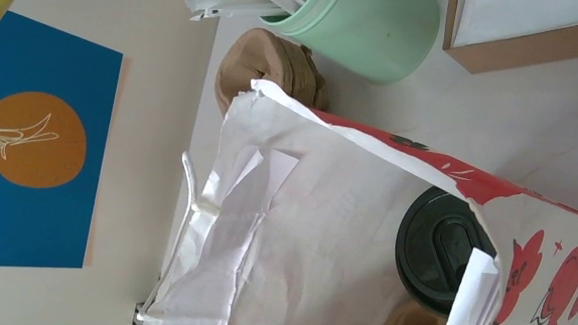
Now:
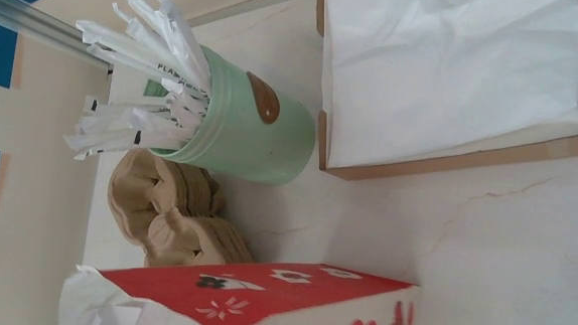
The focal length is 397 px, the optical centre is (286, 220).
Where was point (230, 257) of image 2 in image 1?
hidden
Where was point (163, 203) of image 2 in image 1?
hidden
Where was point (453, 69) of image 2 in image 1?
out of view
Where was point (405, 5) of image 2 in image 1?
out of view
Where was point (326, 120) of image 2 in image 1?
out of view
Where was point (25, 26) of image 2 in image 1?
out of view
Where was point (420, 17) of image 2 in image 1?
out of view
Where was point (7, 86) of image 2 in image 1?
out of view
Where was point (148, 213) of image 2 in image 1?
hidden
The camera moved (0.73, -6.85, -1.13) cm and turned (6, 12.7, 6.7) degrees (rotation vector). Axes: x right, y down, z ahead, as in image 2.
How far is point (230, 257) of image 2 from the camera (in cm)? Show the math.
In image 1: hidden, so can't triangulate
Estimated depth ≈ 40.5 cm
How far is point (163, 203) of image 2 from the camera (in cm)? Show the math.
In image 1: hidden, so can't triangulate
Estimated depth ≈ 48.4 cm
